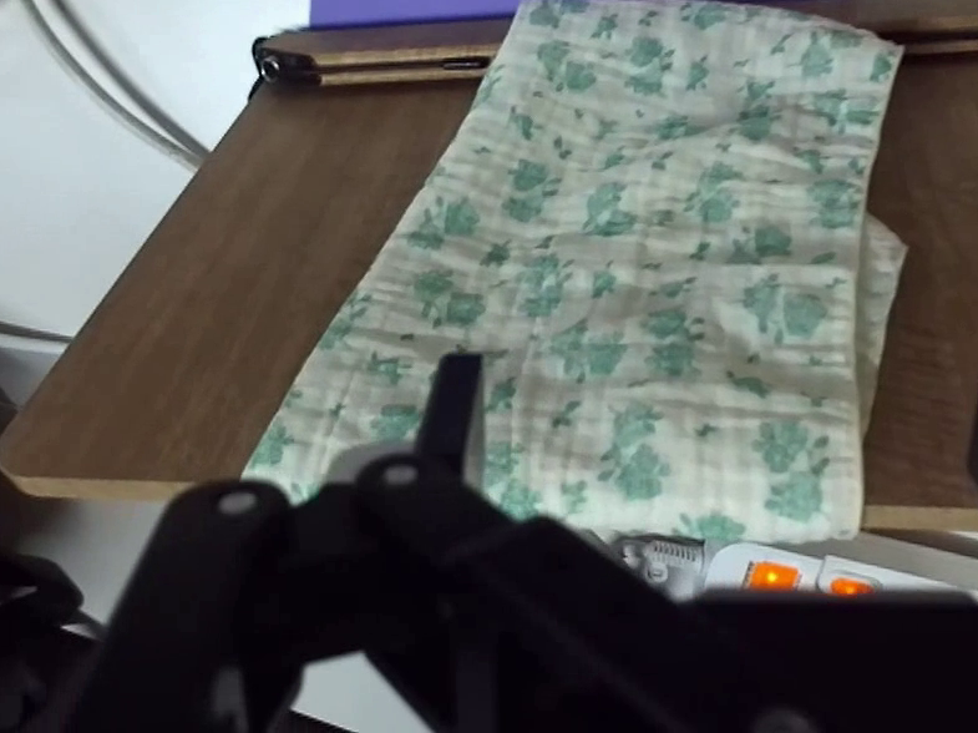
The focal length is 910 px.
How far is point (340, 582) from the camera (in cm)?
11.3
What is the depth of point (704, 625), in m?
0.08
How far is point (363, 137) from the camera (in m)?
0.40
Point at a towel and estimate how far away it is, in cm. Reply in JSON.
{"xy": [638, 248], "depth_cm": 30.0}
